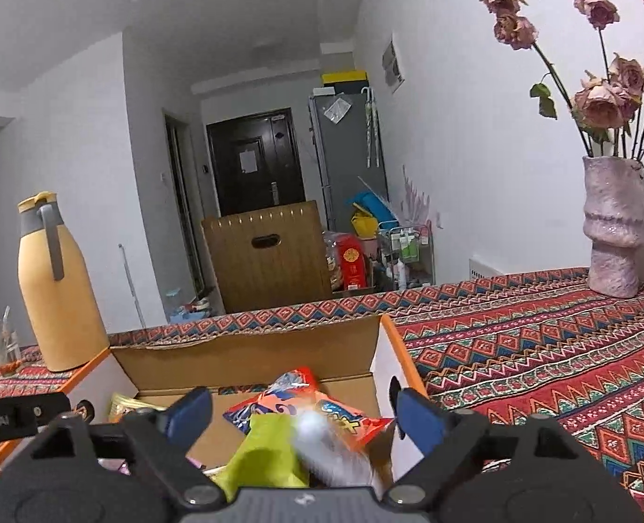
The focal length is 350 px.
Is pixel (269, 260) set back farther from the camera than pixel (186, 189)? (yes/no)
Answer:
no
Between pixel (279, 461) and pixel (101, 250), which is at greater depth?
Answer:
pixel (101, 250)
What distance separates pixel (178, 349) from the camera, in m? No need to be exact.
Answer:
0.4 meters
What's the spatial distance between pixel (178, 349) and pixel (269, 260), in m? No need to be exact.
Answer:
0.8 meters
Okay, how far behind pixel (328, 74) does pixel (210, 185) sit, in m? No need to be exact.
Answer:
1.6 meters
